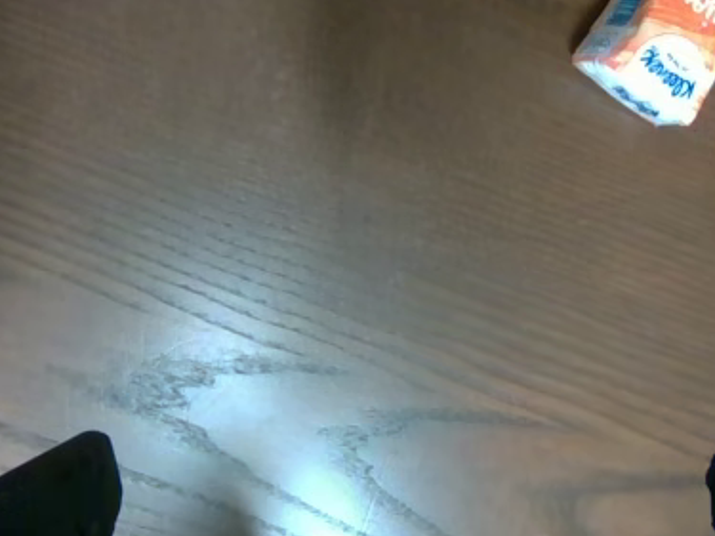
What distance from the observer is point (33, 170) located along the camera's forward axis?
26.9 cm

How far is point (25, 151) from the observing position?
0.878 feet

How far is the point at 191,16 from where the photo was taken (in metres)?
0.259

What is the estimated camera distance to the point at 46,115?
0.869ft

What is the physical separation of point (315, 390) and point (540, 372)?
0.108 m

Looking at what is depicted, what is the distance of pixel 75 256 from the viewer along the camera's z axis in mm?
276

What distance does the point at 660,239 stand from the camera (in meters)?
0.284

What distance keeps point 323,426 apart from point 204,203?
0.116 metres

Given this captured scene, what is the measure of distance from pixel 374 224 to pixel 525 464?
0.463ft

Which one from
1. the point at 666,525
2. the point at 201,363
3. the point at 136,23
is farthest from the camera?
the point at 666,525

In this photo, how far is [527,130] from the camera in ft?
0.893

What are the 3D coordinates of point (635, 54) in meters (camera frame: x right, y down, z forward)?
(0.110, -0.085, 0.234)

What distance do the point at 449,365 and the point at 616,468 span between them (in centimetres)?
10.5

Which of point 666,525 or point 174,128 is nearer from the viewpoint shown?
point 174,128

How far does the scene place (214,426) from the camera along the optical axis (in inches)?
11.54

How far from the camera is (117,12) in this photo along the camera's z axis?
25.8 cm

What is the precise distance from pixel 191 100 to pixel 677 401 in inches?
10.67

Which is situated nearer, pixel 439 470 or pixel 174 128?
pixel 174 128

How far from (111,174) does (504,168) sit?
170mm

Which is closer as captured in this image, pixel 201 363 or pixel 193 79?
pixel 193 79

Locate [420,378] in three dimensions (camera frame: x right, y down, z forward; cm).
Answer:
(3.0, 5.2, 29.3)

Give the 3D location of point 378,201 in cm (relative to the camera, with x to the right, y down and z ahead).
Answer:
(1.0, -3.0, 27.6)

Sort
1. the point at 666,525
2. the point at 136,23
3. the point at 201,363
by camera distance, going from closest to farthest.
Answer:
1. the point at 136,23
2. the point at 201,363
3. the point at 666,525
